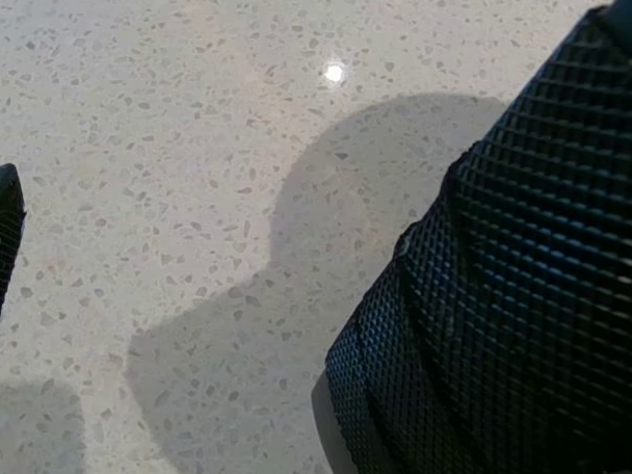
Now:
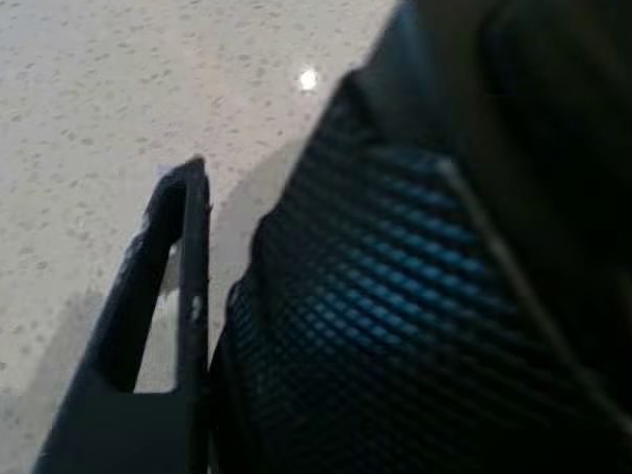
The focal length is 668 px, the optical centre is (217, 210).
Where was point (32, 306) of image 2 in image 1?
[90, 261]
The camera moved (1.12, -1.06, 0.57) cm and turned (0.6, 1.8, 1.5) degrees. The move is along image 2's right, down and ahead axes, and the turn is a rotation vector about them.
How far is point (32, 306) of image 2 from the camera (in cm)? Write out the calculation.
Same point in image 1: (90, 261)
Lens distortion: small
With the camera's turn undone = (90, 261) rotated by (-0.6, -1.8, -1.5) degrees = (69, 272)
Parallax in x = 69 - 32 = 37 px
Pixels from centre = 69 - 217 = -148 px
Depth = (focal length * move right - pixels from centre * move ahead) / parallax = (668 * 1.12 - (-148) * 0.57) / 37 = (748.16 - (-84.36)) / 37 = 832.52 / 37 = 22.5 cm
